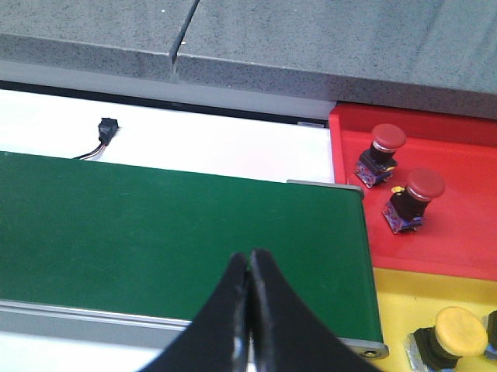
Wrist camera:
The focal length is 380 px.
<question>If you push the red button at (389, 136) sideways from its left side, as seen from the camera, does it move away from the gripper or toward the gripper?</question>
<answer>away from the gripper</answer>
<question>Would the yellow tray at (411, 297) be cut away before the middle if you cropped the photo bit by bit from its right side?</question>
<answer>yes</answer>
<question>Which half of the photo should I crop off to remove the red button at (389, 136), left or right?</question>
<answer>right</answer>
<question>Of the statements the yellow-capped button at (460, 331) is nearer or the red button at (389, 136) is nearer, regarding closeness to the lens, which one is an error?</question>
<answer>the red button is nearer</answer>
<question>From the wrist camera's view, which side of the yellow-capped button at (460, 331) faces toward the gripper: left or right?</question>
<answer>left</answer>
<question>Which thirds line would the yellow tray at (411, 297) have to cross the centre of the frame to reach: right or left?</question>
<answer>left</answer>
